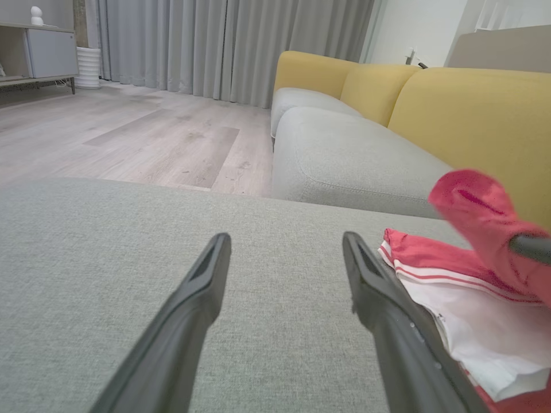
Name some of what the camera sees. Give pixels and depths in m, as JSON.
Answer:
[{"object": "garment", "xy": [491, 320], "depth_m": 0.189}]

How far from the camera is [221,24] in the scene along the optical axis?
10.047 feet

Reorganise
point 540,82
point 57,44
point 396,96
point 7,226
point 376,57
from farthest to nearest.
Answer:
point 376,57 → point 57,44 → point 396,96 → point 540,82 → point 7,226

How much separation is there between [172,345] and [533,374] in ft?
0.678

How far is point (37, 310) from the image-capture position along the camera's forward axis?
17.8cm

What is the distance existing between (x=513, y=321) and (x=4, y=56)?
2769 millimetres

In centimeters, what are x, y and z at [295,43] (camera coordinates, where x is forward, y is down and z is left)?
(315.1, -180.4, -22.8)

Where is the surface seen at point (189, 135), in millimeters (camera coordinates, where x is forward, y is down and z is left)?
(1874, -467, 564)

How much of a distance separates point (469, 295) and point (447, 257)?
0.040 meters

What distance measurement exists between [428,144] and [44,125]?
78.27 inches

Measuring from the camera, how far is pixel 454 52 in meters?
1.521

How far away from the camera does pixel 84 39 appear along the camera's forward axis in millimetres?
2565

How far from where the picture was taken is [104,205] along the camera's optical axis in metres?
0.311

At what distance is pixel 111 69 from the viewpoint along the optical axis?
322.1 cm

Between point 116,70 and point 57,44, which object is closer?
point 57,44

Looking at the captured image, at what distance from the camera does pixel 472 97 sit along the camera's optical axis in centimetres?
92.0

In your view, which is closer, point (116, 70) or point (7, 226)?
point (7, 226)

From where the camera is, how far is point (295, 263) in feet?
0.838
